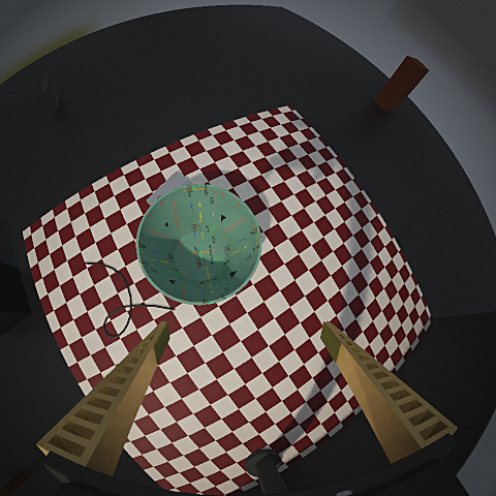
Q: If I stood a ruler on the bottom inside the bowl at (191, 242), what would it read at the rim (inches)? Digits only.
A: 5
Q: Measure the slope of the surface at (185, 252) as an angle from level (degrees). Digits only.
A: 0
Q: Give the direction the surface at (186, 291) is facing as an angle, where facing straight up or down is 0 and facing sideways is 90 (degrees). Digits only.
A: 67
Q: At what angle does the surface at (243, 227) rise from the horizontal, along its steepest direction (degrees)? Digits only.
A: 68
